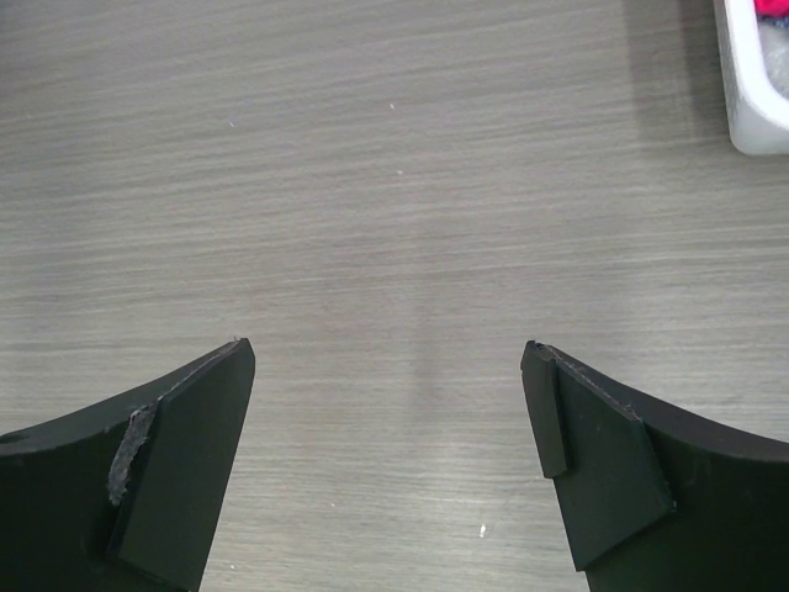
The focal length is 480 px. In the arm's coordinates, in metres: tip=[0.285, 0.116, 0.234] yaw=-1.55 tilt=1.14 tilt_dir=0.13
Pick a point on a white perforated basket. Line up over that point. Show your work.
White perforated basket: pixel (757, 107)
Spot straight below the gripper: (463, 391)
Offset right in the picture ≈ 0.172 m
Offset up in the picture ≈ 0.141 m
Picture right, in the arm's axes = (cos(yaw), sin(yaw)) = (cos(-1.55), sin(-1.55)) = (0.021, -1.000)
Picture up, in the arm's axes = (-sin(yaw), cos(yaw)) = (1.000, 0.021)
Move = offset right × picture right + offset up × picture up = 0.172 × (0.021, -1.000) + 0.141 × (1.000, 0.021) = (0.145, -0.169) m
Target = tip + move = (0.285, 0.116) + (0.145, -0.169) = (0.430, -0.053) m
Distance to move = √(0.145² + (-0.169)²) = 0.223 m
Lined up before the move (within 0.02 m)? 0.223 ≥ 0.02, so no
